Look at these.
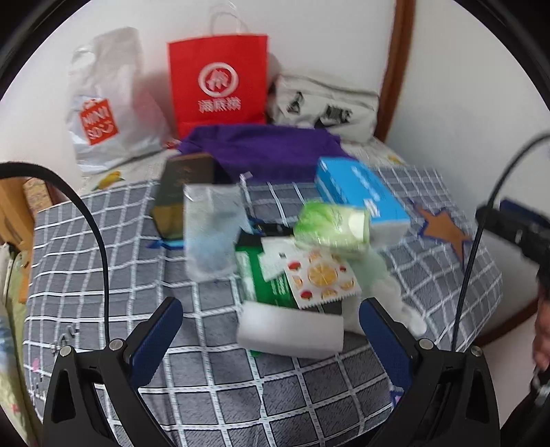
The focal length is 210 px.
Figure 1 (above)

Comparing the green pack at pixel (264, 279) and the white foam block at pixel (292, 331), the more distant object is the green pack.
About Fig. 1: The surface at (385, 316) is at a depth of 8.3 cm.
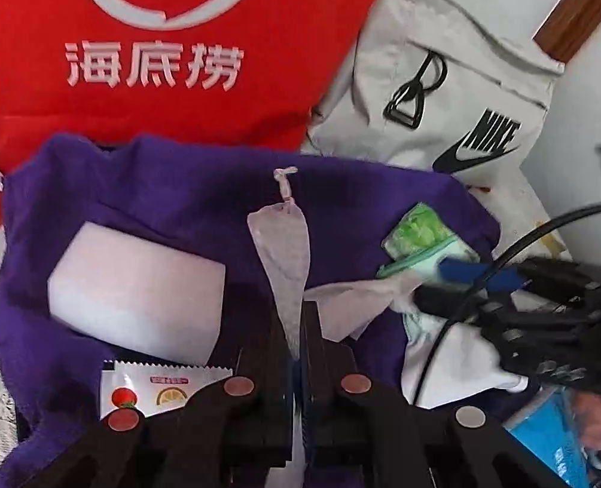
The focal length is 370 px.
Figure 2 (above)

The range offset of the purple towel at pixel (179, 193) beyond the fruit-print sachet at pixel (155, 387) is 6.6 cm.
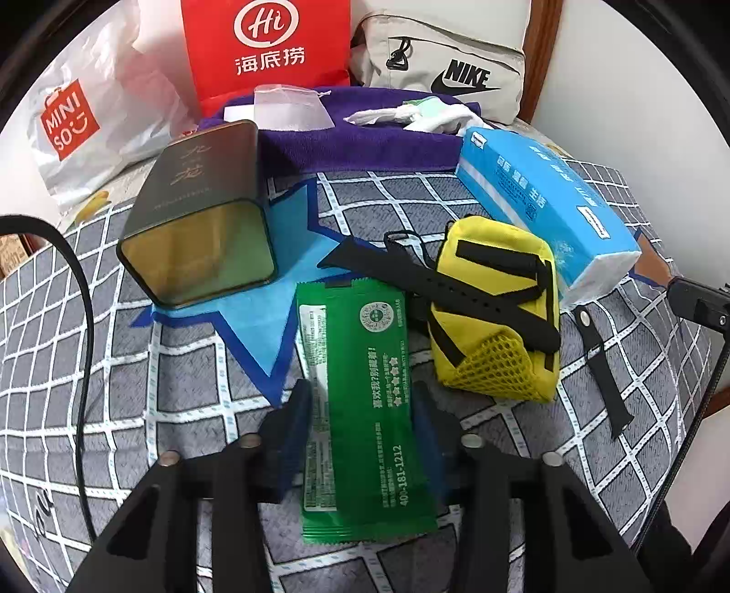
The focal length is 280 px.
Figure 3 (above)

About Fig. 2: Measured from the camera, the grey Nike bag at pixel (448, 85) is 25.7 cm away.
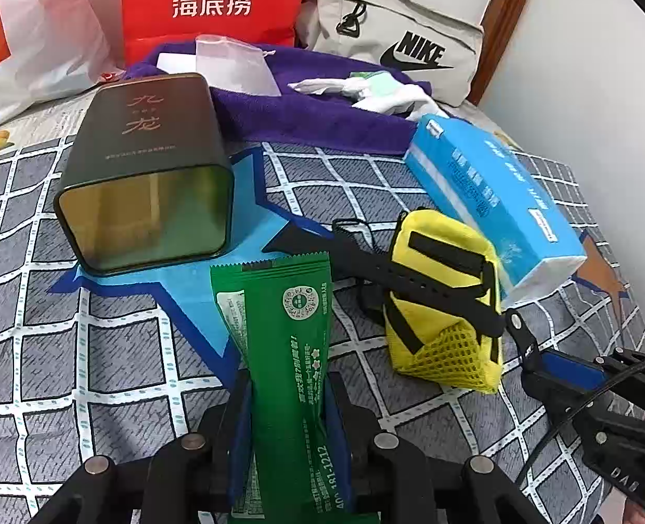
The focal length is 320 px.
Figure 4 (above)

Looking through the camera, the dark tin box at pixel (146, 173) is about 10.9 cm away.
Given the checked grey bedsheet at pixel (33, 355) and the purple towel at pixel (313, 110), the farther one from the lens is the purple towel.
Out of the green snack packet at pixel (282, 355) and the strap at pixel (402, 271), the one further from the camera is the strap.
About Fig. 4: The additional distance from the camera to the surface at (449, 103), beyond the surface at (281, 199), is 28.6 cm.
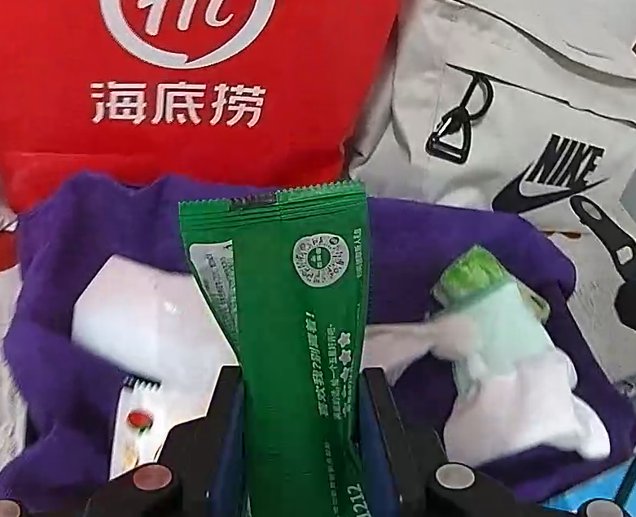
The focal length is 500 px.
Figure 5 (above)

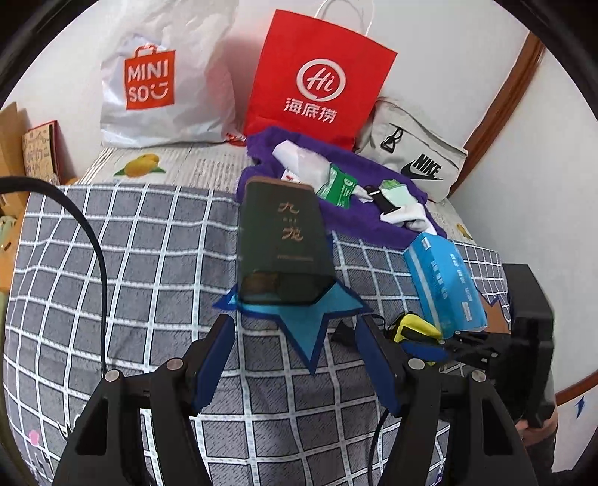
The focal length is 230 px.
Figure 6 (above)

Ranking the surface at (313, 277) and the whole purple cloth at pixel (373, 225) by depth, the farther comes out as the whole purple cloth at pixel (373, 225).
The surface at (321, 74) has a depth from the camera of 30.1 cm.
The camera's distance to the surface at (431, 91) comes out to 42.3 cm.
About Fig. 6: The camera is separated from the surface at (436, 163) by 44.8 cm.
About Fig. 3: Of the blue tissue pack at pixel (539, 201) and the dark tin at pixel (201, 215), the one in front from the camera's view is the dark tin.
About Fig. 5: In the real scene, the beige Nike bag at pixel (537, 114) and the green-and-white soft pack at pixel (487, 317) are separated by 16.1 cm, point to point.
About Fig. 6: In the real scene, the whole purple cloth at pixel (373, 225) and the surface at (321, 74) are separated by 27.9 cm, point to point.
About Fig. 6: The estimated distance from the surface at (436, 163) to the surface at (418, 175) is 6.7 cm.
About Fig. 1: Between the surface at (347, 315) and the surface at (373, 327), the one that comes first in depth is the surface at (373, 327).
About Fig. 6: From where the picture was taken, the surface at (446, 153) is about 45.0 cm away.
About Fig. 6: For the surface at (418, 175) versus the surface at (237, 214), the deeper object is the surface at (418, 175).
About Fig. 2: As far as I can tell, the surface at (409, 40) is 23.4 cm from the camera.
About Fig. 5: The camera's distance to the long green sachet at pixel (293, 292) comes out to 12.4 cm.
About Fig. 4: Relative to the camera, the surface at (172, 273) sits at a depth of 15.2 cm.
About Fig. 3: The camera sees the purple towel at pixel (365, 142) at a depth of 19.8 cm.
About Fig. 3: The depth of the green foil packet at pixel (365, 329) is 13.2 cm.
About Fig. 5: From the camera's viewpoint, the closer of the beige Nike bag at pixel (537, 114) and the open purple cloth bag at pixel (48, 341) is the open purple cloth bag.
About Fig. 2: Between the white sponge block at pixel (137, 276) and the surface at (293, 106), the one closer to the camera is the white sponge block at pixel (137, 276).
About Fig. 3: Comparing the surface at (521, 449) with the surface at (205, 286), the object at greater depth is the surface at (205, 286).
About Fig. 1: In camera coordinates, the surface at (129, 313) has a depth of 18.2 cm.
